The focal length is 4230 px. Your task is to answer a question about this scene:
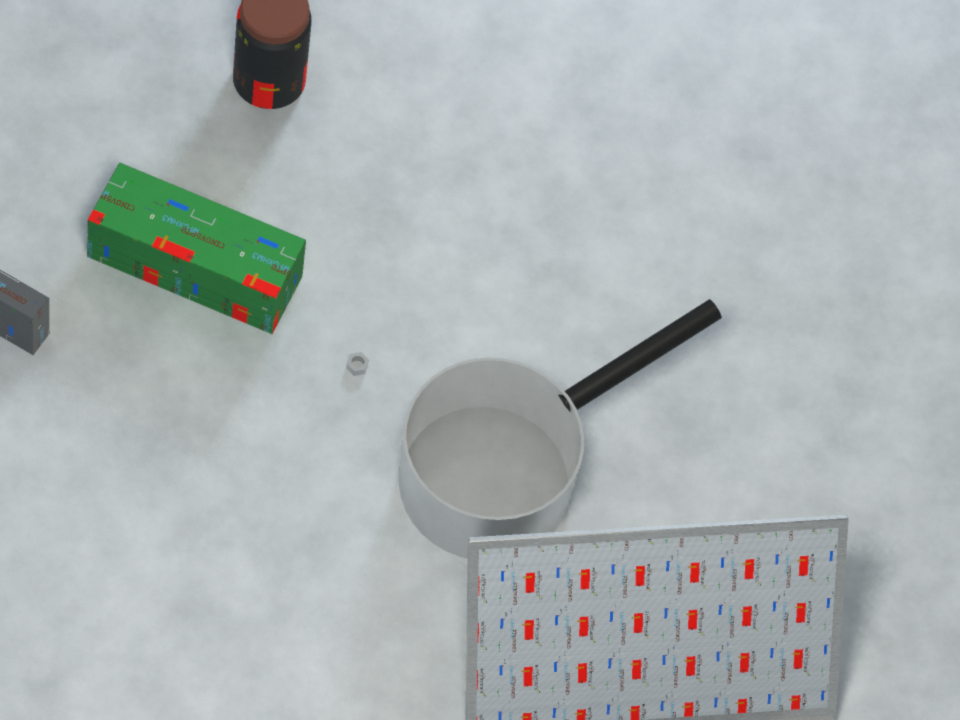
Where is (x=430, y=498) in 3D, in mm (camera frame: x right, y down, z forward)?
(-46, 128, 3924)

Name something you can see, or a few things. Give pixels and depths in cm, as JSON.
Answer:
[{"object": "jar", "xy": [271, 51], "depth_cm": 410.5}, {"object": "nut", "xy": [357, 358], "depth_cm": 407.8}]

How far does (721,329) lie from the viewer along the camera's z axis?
162.74 inches

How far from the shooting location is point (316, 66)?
423.5 centimetres

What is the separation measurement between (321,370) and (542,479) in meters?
0.24

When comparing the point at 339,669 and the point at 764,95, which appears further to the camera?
the point at 764,95

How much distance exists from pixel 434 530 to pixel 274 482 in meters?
0.16

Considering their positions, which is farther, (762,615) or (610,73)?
(610,73)

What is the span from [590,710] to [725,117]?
2.239 feet

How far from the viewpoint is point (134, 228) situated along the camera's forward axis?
4.04m

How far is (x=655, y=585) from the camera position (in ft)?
12.60

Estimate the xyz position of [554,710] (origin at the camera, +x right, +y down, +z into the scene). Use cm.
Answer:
(6.9, 32.2, 389.1)

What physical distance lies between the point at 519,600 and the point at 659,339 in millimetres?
318

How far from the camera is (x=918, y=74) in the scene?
4.29 metres

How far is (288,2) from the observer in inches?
161.70

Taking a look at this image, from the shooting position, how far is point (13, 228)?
13.510ft

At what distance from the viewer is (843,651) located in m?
3.98

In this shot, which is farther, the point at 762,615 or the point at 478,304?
the point at 478,304
